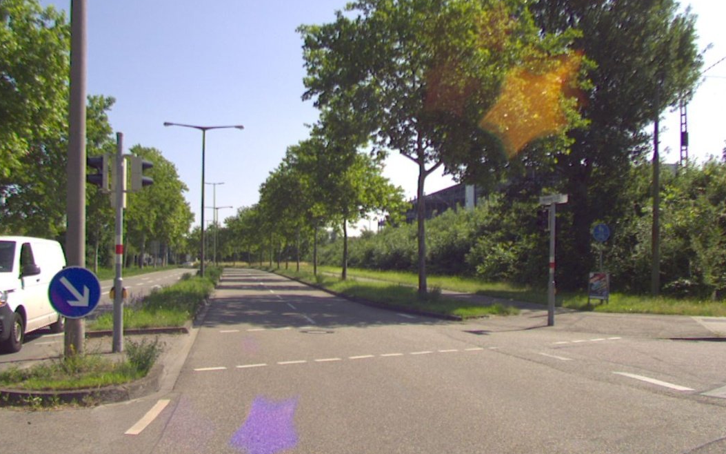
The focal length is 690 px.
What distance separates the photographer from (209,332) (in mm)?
14688

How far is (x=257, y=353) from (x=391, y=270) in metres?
63.8

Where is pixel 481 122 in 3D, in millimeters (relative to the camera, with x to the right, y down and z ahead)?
(3742, -3240, 22433)

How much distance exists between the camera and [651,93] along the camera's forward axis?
31.2 metres

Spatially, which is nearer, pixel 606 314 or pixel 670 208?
pixel 606 314

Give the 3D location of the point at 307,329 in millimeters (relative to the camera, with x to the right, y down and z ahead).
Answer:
(-1351, 2374, 16300)

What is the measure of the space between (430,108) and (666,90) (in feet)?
37.0

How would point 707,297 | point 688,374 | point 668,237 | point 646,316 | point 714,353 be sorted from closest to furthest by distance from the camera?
1. point 688,374
2. point 714,353
3. point 646,316
4. point 707,297
5. point 668,237

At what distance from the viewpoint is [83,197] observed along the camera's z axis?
44034mm

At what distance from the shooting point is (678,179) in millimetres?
37260

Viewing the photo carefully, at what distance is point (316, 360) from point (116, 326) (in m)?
3.27

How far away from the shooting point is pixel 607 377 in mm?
10133

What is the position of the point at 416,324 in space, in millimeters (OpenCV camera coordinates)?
(1476, 2650, 19260)

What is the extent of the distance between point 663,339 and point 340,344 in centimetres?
802

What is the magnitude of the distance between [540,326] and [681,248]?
11.4 meters

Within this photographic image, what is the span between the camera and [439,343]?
14077mm

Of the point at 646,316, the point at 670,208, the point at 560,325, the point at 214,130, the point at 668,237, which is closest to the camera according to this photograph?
the point at 560,325

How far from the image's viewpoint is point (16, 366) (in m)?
9.36

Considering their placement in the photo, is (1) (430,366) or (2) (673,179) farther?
(2) (673,179)

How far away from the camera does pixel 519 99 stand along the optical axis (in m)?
21.4

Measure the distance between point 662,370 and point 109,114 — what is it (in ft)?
125

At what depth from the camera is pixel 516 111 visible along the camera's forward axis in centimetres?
2210
